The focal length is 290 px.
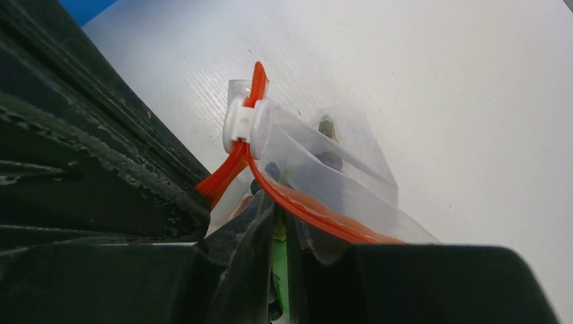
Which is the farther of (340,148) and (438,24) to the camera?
(438,24)

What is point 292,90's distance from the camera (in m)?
0.335

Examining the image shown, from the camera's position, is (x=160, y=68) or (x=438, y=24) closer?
(x=160, y=68)

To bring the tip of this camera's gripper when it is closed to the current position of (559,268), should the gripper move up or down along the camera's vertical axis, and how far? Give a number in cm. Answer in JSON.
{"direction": "down", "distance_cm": 11.5}

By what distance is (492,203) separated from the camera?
1.157 feet

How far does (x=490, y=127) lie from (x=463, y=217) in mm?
120

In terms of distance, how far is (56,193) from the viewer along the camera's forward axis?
6.1cm

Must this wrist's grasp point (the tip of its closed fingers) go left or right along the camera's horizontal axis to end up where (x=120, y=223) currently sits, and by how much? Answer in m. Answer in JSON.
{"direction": "left", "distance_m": 0.038}

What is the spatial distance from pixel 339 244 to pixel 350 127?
0.273 meters

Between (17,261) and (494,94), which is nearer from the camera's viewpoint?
(17,261)

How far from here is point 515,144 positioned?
1.196 feet

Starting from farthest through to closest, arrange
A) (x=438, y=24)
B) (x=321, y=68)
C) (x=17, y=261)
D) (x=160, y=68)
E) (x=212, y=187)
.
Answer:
(x=438, y=24) → (x=321, y=68) → (x=160, y=68) → (x=212, y=187) → (x=17, y=261)

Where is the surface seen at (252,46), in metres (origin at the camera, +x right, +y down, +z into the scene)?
(-0.037, -0.132, 0.334)

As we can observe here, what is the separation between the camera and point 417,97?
354 mm

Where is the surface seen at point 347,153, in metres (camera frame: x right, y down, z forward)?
(0.072, -0.008, 0.329)

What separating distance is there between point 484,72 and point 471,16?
0.076 meters

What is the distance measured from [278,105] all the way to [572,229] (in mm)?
399

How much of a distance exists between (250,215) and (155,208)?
0.143ft

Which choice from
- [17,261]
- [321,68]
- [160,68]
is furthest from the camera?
[321,68]

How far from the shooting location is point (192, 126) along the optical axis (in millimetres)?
316

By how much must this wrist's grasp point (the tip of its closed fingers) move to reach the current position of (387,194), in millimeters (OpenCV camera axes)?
(122, 20, 187)

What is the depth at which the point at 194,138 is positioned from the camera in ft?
1.034

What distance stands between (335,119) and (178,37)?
0.656 ft

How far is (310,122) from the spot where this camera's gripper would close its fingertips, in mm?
197

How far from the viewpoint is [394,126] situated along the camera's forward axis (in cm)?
34.6

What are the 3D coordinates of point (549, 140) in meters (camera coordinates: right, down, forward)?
(0.341, -0.027, 0.371)

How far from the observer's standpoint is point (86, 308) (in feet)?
0.098
